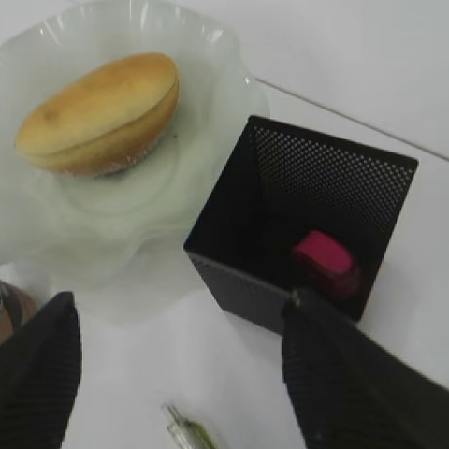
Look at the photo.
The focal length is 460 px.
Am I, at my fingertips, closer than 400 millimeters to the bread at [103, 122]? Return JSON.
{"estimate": true}

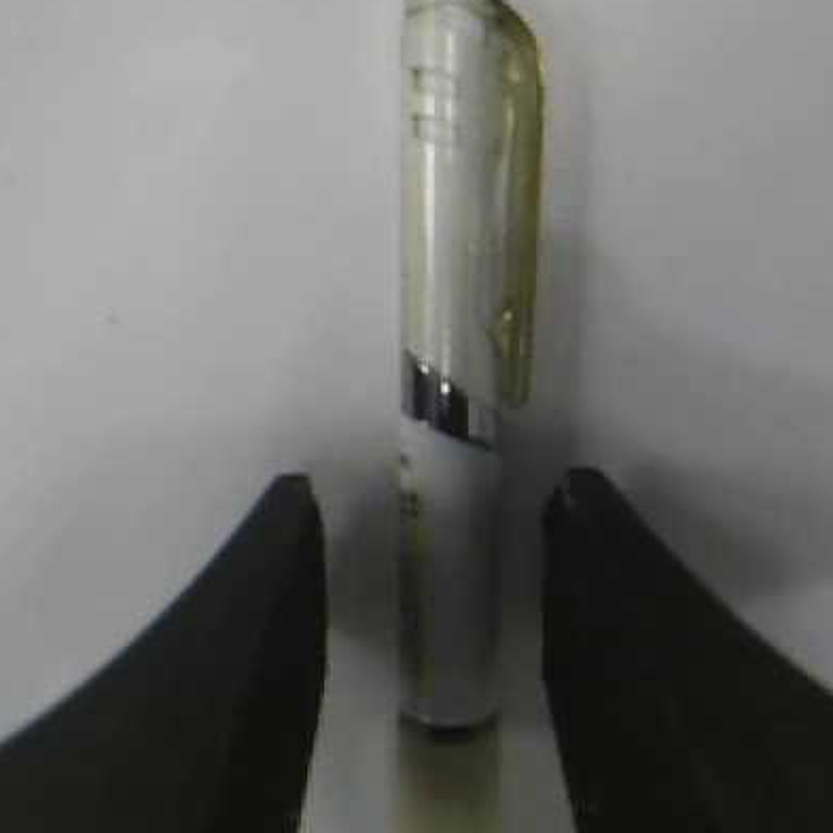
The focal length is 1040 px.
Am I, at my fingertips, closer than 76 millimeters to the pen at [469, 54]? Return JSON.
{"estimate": true}

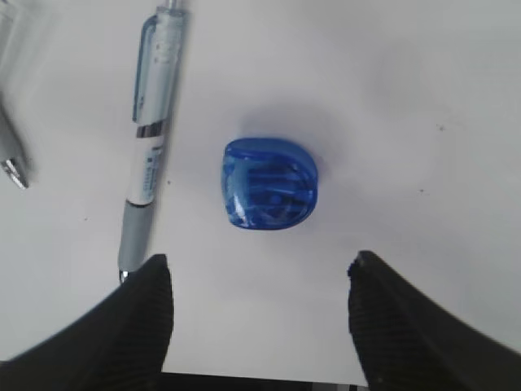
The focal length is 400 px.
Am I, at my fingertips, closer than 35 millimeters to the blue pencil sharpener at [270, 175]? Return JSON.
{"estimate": false}

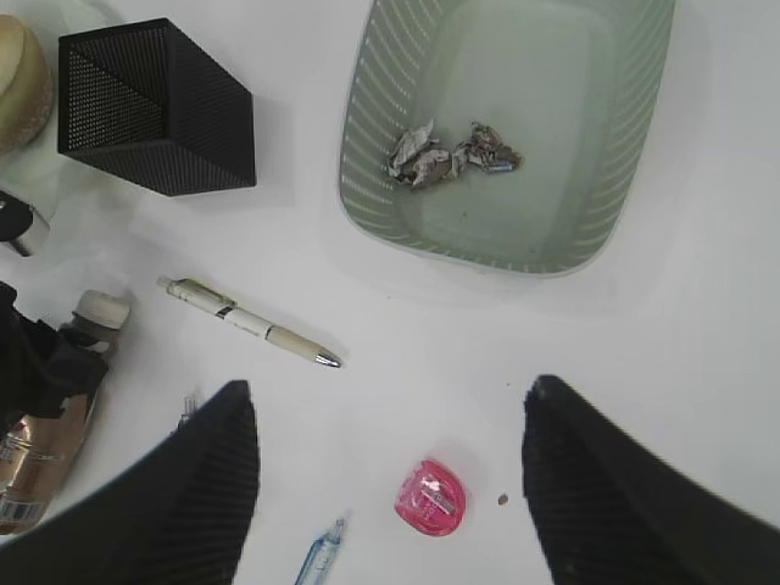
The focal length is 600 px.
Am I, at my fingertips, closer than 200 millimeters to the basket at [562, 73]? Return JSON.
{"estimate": false}

